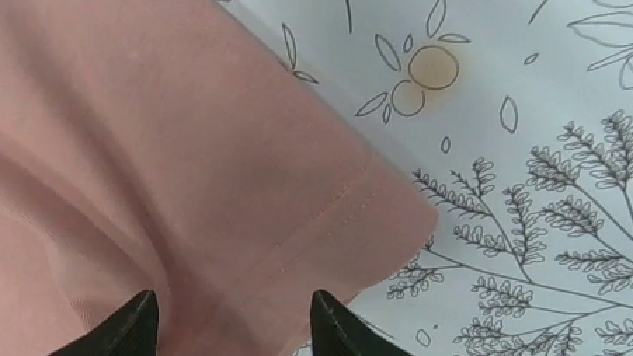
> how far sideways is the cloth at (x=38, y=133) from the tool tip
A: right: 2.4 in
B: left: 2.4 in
B
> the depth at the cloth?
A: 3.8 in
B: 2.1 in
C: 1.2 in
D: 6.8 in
D
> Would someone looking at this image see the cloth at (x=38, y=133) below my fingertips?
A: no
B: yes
A
